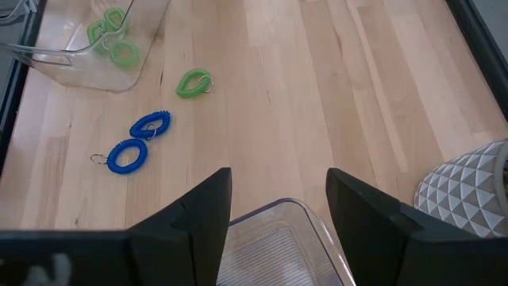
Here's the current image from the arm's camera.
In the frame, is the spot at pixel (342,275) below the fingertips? Yes.
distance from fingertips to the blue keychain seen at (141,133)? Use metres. Around 0.310 meters, I'd say.
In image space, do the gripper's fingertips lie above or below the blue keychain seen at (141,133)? The gripper's fingertips appear below the blue keychain seen at (141,133) in the frame.
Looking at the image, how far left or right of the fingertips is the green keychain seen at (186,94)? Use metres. Maybe 0.113 meters to the left.
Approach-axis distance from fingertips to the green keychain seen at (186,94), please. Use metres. 0.293 meters along the approach axis.
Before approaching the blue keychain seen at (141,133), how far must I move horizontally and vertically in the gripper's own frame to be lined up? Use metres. Move 0.171 meters to the left and 0.060 meters down.
